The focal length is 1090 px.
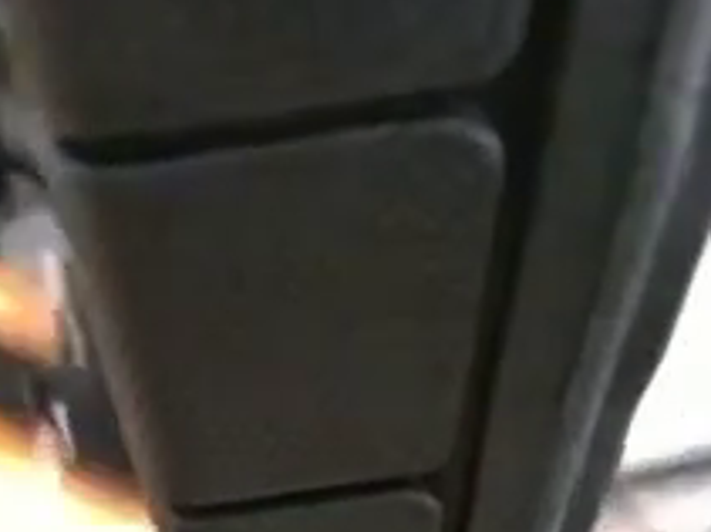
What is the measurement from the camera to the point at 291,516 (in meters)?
0.07

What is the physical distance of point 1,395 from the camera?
22.88 inches

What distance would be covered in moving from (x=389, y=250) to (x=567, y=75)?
0.01m

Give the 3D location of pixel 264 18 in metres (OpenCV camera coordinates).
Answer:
(-0.004, -0.010, 0.046)

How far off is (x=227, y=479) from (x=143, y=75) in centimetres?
2.6

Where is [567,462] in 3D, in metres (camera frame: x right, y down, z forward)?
(0.013, 0.012, 0.069)

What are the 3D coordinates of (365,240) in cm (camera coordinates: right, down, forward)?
(0.0, -0.1, 5.4)

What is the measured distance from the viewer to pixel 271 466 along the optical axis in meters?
0.06

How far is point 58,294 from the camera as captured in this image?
2.398 ft

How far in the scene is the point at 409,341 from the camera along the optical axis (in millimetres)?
59

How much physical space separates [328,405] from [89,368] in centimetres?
60.4

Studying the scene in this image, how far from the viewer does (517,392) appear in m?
0.06

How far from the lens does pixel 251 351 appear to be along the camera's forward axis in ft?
0.19

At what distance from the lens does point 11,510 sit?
1.702ft

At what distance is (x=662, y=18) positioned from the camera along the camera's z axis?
0.165 feet

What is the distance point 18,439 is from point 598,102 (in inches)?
22.28
